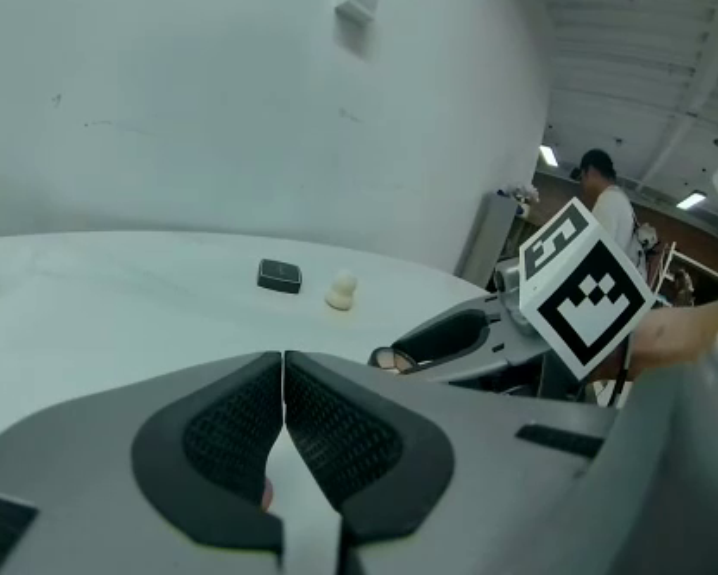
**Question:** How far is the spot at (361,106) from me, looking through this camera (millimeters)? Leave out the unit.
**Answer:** 558

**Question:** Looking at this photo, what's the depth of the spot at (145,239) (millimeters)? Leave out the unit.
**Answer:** 340

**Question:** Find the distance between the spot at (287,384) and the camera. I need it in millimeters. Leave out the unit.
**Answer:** 106

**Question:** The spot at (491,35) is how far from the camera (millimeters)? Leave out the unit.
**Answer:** 793

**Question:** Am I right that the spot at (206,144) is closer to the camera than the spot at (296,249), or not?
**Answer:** yes

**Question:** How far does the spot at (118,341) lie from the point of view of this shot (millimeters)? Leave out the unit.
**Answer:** 179

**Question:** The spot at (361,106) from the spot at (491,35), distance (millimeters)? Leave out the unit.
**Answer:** 865

